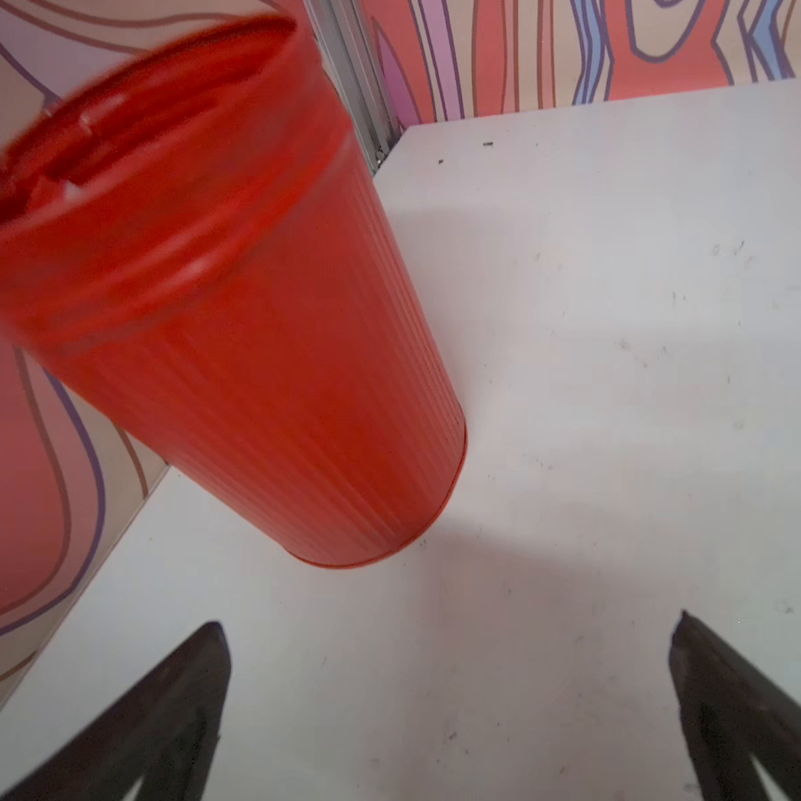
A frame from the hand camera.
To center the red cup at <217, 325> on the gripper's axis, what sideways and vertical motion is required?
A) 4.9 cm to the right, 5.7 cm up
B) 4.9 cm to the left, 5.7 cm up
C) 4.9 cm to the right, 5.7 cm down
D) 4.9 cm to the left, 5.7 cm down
B) 4.9 cm to the left, 5.7 cm up
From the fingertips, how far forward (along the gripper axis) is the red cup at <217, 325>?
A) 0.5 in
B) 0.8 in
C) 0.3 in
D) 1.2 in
D) 1.2 in
